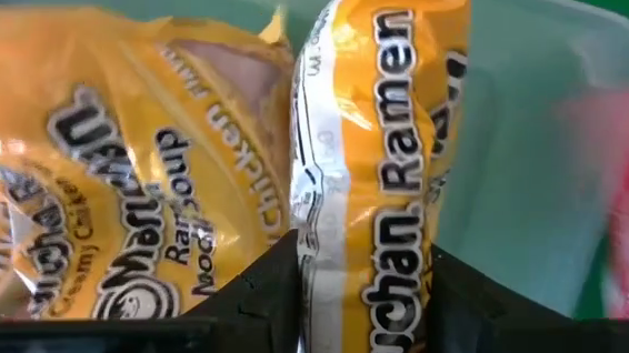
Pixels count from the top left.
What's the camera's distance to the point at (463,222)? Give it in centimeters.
17.9
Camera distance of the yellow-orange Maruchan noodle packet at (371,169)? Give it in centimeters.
7.4
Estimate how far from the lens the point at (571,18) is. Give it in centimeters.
16.8
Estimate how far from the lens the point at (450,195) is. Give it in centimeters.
17.6
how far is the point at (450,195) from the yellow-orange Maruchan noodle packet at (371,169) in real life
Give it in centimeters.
11.7
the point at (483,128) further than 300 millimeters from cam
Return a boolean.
False
